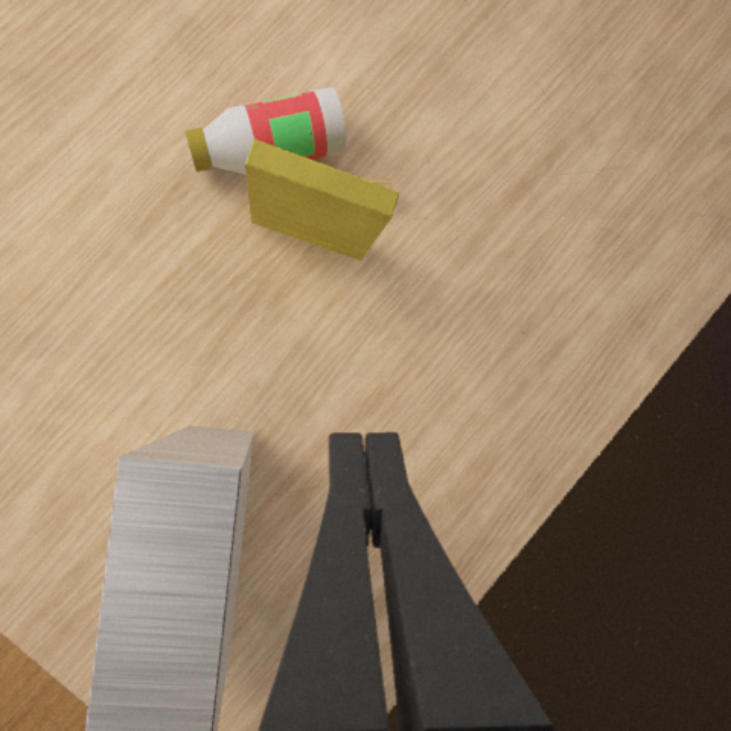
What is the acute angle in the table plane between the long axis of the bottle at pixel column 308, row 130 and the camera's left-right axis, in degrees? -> 15
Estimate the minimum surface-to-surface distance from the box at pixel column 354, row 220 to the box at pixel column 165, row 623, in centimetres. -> 15.8
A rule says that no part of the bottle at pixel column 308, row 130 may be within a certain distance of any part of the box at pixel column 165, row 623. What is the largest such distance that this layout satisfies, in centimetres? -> 19.3
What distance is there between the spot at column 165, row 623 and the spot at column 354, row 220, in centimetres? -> 25.7
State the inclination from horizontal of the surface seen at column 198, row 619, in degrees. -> 0
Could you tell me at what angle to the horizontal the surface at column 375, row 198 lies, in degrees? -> 0
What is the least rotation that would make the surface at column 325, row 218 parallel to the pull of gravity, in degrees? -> 0
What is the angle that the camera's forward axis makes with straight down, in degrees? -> 10
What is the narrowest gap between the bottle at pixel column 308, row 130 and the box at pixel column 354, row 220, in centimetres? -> 1.8
